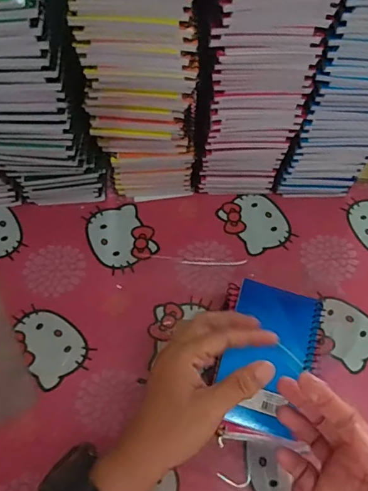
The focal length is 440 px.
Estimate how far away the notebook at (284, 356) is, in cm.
41.0
